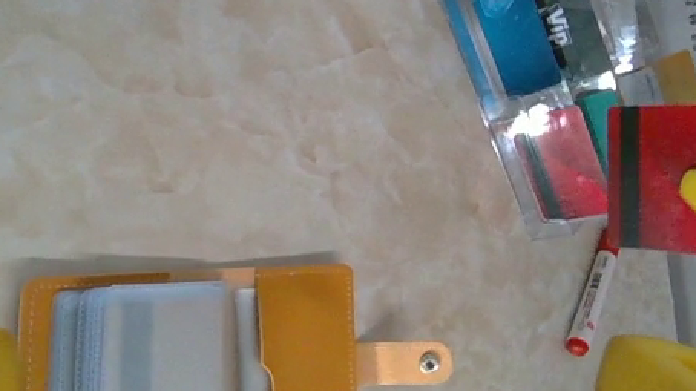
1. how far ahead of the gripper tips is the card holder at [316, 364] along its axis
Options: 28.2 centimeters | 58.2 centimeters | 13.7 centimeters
13.7 centimeters
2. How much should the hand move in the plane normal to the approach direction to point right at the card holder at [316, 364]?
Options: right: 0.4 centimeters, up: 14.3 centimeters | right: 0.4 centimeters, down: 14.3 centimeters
right: 0.4 centimeters, down: 14.3 centimeters
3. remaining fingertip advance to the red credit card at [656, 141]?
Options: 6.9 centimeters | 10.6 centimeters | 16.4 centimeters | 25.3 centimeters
25.3 centimeters
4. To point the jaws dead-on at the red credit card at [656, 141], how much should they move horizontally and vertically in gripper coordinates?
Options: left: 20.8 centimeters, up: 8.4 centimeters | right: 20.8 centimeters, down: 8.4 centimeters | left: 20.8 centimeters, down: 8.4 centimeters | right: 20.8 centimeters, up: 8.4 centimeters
right: 20.8 centimeters, down: 8.4 centimeters
